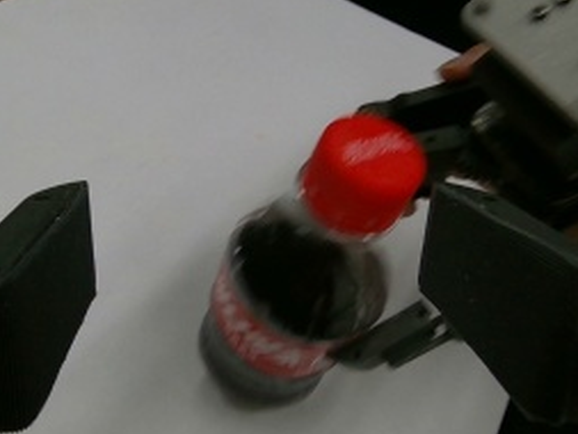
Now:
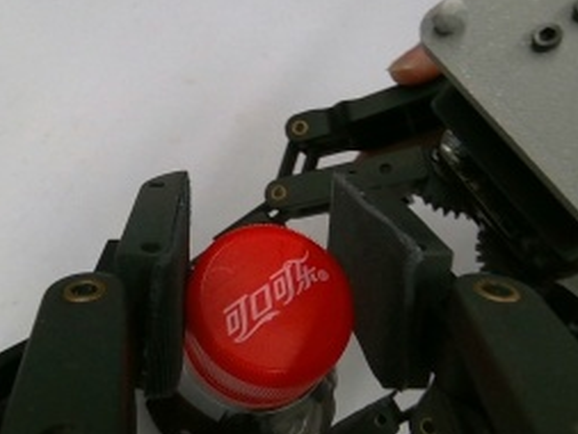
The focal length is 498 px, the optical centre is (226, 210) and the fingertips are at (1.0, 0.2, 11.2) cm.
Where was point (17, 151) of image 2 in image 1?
[117, 175]
